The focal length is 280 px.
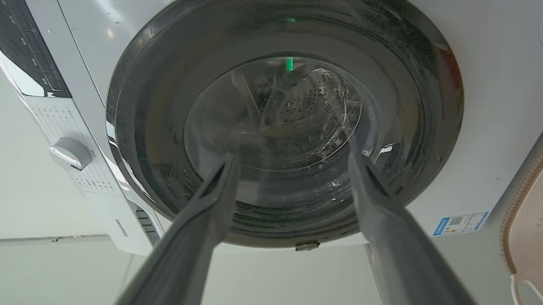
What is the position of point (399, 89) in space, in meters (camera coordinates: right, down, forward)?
(0.166, -0.082, 0.348)

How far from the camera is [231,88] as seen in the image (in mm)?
400

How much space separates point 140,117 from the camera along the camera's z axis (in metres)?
0.367

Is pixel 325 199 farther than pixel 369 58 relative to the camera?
Yes

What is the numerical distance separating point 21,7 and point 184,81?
9.13 inches

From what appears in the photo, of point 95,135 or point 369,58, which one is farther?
point 95,135

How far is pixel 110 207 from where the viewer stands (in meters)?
0.529

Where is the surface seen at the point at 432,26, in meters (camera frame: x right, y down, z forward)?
(0.193, -0.152, 0.317)

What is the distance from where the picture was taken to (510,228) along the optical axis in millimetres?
409

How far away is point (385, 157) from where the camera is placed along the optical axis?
434mm

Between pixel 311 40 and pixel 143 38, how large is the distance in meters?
0.187

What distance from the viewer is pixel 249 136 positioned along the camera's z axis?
0.474 meters

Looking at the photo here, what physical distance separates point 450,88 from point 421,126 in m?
0.061

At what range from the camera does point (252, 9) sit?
291 millimetres

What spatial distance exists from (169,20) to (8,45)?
0.868 feet

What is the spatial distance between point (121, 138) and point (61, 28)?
0.157m

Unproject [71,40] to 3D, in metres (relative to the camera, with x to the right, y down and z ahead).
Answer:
(-0.259, -0.146, 0.368)

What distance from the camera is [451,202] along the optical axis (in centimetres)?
55.0

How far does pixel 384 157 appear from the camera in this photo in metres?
0.435

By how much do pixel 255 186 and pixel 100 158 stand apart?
0.857 feet
